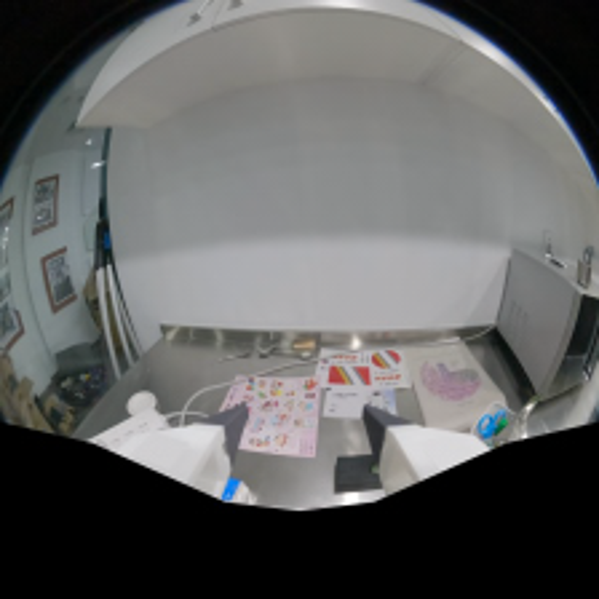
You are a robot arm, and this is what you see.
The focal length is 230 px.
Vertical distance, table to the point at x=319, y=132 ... 564 mm
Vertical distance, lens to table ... 379 mm
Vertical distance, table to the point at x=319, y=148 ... 519 mm
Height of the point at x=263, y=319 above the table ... 70 mm
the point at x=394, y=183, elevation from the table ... 429 mm
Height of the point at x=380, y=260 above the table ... 234 mm
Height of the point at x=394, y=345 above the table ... 0 mm
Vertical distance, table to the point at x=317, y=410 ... 0 mm
